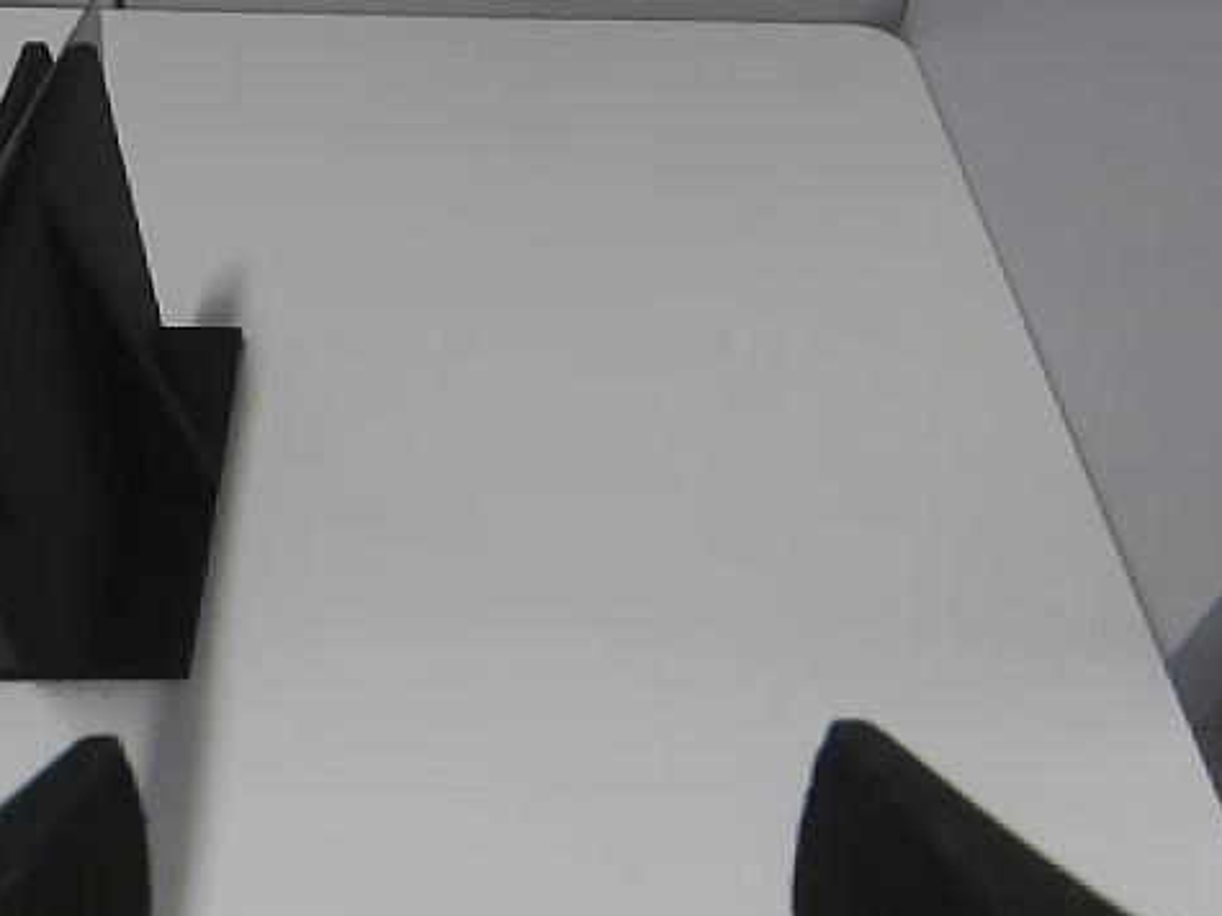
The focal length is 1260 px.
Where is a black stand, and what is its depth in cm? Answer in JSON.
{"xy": [73, 456], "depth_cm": 35.5}
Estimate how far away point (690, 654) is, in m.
0.390
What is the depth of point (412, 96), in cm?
57.0
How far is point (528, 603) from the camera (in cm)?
40.1
